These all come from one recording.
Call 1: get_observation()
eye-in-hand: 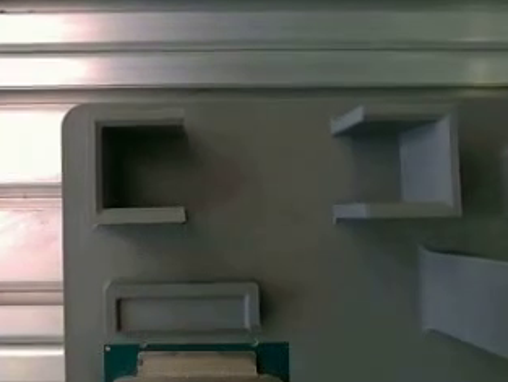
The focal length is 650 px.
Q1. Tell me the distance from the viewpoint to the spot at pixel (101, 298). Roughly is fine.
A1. The depth is 25 cm.

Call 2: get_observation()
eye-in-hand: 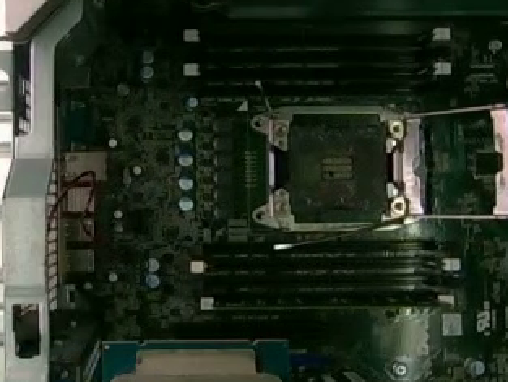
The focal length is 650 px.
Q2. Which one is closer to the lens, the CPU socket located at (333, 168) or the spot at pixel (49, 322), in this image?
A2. Looks like the spot at pixel (49, 322).

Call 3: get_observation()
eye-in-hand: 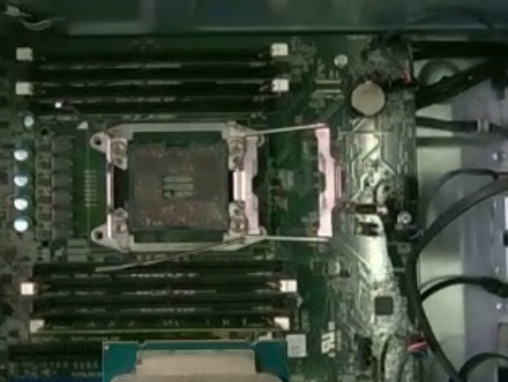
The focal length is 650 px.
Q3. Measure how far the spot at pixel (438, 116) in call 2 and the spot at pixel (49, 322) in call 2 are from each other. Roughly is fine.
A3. Approximately 27 cm.

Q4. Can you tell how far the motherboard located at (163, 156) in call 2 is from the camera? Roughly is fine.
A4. 38 cm or so.

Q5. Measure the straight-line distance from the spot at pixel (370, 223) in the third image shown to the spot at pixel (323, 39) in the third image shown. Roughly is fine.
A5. 11 cm

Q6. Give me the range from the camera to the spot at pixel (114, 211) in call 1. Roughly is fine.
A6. Roughly 21 cm.

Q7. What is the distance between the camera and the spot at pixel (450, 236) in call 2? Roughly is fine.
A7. 41 cm from the camera.

